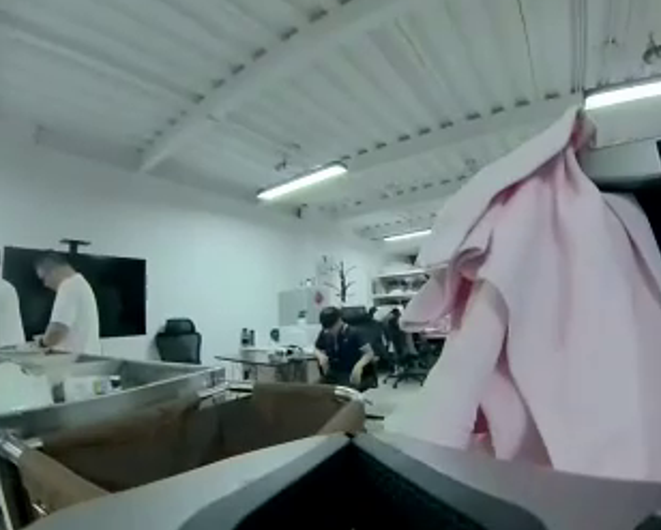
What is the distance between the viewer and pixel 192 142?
3.13 m

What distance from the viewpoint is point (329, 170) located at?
9.953ft

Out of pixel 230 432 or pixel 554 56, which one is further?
pixel 554 56

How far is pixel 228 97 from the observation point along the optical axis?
220.9 cm

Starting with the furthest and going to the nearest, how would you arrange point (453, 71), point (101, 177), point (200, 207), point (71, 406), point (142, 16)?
point (200, 207), point (101, 177), point (453, 71), point (142, 16), point (71, 406)

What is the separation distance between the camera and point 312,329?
3.72 meters

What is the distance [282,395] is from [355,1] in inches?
79.67

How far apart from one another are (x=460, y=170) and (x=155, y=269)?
3951 mm

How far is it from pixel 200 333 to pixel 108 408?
346.8 centimetres

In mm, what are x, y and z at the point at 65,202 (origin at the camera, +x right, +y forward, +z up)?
(-2548, 2631, 596)

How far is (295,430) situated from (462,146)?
12.066ft

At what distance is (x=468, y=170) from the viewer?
4076mm

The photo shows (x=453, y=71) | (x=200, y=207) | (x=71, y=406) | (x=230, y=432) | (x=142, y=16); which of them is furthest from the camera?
(x=200, y=207)

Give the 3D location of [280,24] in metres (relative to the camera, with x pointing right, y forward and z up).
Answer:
(-0.333, 1.765, 1.511)

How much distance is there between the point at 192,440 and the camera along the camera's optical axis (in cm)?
48.6

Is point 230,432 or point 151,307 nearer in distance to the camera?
point 230,432

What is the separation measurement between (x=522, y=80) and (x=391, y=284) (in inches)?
141.42

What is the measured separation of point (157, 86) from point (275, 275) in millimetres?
3007

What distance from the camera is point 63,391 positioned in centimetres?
56.6

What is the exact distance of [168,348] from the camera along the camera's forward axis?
10.620 ft

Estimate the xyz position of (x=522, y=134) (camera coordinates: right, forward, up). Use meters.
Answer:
(2.092, 3.076, 1.453)

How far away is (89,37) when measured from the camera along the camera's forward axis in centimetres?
160.7

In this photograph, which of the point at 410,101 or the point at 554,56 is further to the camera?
the point at 410,101
